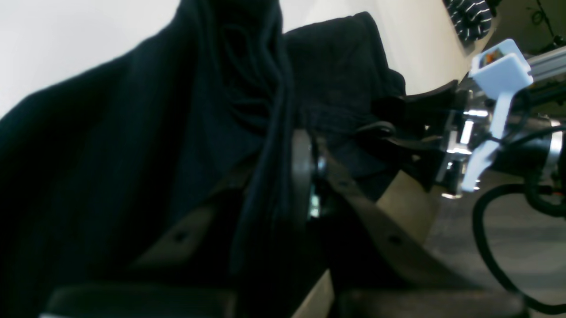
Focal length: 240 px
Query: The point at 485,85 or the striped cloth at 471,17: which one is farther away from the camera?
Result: Probably the striped cloth at 471,17.
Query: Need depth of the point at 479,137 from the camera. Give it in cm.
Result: It's 20.6 cm away.
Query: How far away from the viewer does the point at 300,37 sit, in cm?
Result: Close to 23.7 cm.
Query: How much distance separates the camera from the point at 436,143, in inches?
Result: Close to 8.6 in.
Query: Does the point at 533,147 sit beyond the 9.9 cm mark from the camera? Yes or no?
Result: Yes
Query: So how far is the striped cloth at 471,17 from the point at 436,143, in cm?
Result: Roughly 71.1 cm in a straight line.
